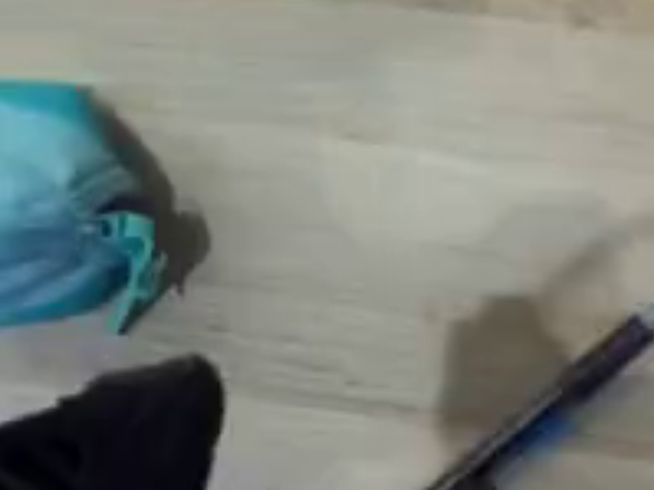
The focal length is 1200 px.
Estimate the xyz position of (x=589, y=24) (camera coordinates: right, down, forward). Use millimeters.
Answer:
(86, -72, 387)

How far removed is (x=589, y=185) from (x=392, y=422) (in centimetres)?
10.2

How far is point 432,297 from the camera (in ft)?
1.304

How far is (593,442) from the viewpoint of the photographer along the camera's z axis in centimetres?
38.3

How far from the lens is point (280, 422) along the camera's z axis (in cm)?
41.0

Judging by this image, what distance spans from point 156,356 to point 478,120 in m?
0.136

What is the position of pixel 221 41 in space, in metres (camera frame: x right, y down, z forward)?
(-0.034, -0.069, 0.419)

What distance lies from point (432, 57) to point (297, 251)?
3.11 inches

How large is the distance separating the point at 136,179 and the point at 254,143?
4.3cm

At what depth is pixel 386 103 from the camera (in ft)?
1.324

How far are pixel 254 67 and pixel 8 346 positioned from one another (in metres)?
0.130

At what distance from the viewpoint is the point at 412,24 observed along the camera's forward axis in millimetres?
402

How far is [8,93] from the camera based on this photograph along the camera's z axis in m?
0.413

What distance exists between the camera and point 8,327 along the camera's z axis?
1.348 ft

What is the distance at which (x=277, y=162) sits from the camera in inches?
16.24

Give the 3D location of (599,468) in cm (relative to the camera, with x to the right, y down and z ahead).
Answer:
(8.9, 7.3, 38.2)

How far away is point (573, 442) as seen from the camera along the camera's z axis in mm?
385

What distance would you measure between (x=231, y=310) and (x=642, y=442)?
14.5 cm
